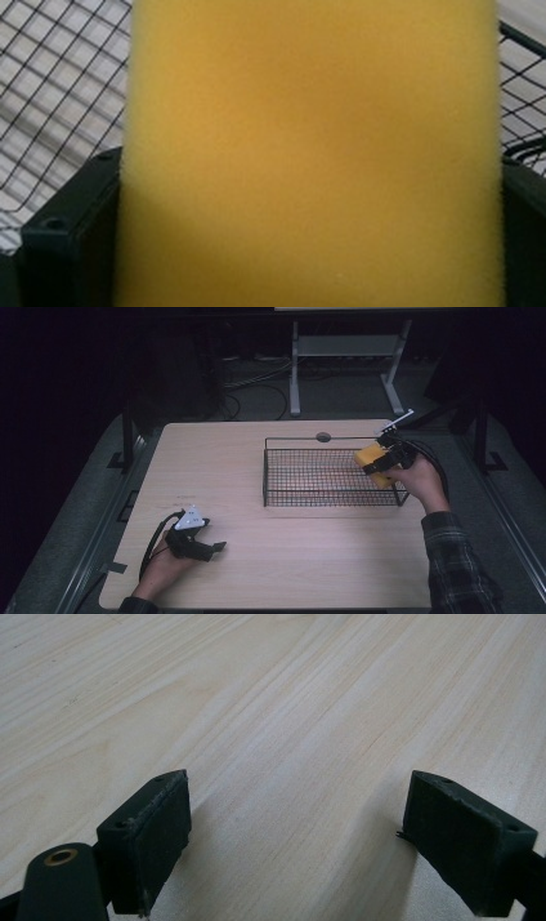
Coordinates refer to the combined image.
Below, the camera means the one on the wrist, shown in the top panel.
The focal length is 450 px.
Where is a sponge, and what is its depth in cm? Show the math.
Position in the image: (314, 169)
Endpoints: (122, 165), (499, 165)
Size in the image = 499 - 122 = 377 px
Physical size ≈ 6.4 cm
Distance from the camera = focal length × physical size / size in the image = 450 × 6.4 / 377 = 7.6 cm
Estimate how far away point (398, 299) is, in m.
0.073
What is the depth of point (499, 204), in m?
0.076
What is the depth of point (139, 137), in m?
0.075
